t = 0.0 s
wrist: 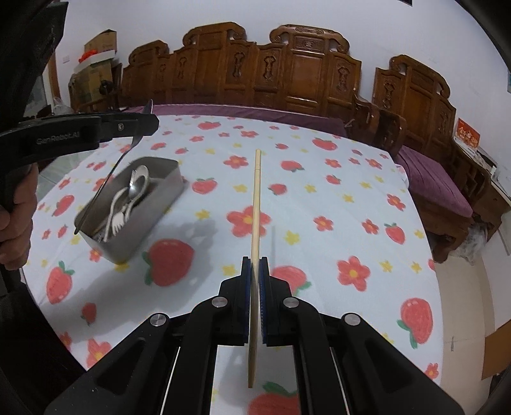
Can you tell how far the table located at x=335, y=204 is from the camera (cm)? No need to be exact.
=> It's about 35 centimetres away.
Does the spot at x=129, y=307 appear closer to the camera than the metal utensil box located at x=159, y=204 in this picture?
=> Yes.
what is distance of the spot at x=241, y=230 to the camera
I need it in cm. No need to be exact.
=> Maybe 30 centimetres.
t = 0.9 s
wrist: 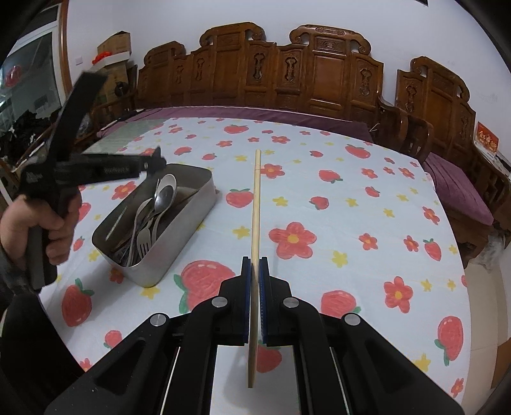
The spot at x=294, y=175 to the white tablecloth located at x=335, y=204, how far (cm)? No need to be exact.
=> They're about 11 centimetres apart.
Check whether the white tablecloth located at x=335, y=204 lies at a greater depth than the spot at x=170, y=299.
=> Yes.
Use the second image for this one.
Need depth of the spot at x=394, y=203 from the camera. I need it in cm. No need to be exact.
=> That's 34 centimetres.
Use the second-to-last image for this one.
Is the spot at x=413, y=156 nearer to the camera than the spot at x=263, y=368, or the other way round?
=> The spot at x=263, y=368, by the look of it.
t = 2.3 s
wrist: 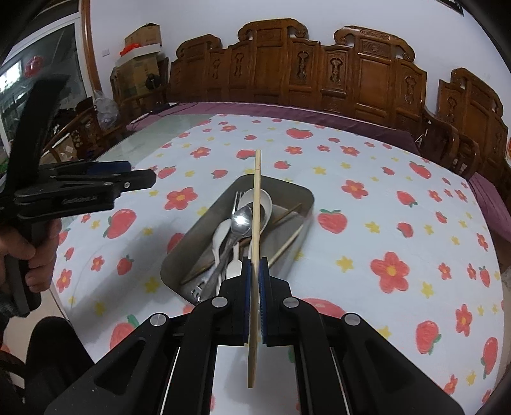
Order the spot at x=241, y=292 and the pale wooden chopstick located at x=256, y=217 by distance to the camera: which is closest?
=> The spot at x=241, y=292 is closest.
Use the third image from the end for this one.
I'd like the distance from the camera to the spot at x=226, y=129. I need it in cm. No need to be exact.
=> About 59 centimetres from the camera.
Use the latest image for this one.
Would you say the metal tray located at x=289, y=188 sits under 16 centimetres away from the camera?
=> No.
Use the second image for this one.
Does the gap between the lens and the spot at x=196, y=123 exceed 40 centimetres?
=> Yes.
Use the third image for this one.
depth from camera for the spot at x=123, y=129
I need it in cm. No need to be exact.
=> The spot at x=123, y=129 sits about 134 centimetres away.
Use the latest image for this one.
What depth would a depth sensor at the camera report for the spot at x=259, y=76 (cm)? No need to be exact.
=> It's about 115 centimetres away.
